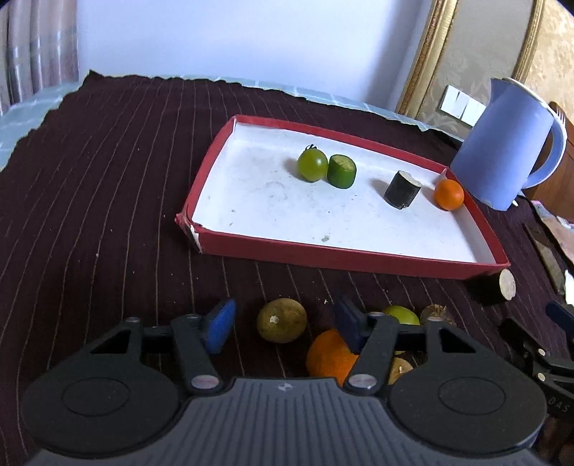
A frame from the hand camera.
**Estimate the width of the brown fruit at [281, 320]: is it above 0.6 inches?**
yes

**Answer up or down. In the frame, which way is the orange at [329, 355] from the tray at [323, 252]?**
down

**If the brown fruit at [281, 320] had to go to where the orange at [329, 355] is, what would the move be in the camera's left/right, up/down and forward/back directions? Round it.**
right 1 inch / down 1 inch / back 1 inch

